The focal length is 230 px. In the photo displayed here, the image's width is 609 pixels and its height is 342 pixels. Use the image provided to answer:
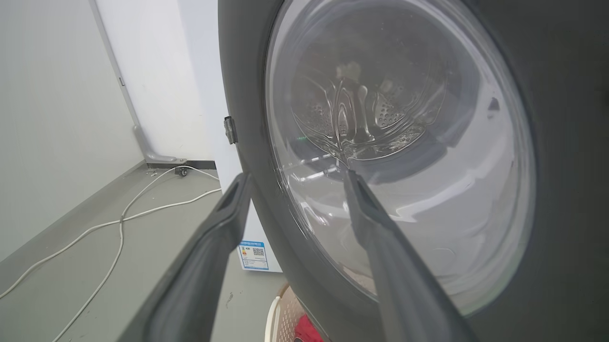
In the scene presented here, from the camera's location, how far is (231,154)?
44.9 cm

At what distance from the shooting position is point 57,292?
24.70 inches

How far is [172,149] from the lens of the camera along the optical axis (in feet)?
3.856

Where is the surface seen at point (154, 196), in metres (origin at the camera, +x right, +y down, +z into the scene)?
(-0.653, 0.145, 1.024)

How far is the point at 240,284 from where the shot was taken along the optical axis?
63.3 centimetres

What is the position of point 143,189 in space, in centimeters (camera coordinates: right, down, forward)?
(-73.8, 12.2, 107.6)

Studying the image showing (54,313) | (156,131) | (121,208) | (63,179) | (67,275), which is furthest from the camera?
(156,131)

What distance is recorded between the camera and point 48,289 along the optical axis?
2.081 feet

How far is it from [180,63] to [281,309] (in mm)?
988

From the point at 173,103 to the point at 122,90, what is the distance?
0.238 meters

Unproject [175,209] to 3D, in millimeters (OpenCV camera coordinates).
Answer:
(-514, 187, 938)

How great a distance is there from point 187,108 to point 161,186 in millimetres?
389

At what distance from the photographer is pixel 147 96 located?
105.2 centimetres

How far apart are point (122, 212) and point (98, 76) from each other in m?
0.562

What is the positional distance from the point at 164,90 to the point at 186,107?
11.6cm

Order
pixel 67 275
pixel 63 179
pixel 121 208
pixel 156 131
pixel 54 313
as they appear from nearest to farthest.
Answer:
pixel 54 313, pixel 67 275, pixel 63 179, pixel 121 208, pixel 156 131

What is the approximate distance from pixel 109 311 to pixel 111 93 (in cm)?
86.3

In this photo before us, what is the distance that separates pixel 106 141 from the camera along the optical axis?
97.4cm

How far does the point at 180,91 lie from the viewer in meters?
1.023

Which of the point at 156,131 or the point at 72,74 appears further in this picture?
the point at 156,131

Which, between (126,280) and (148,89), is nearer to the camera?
(126,280)

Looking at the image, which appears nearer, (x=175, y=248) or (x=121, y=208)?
(x=175, y=248)

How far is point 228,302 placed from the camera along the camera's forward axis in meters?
0.585
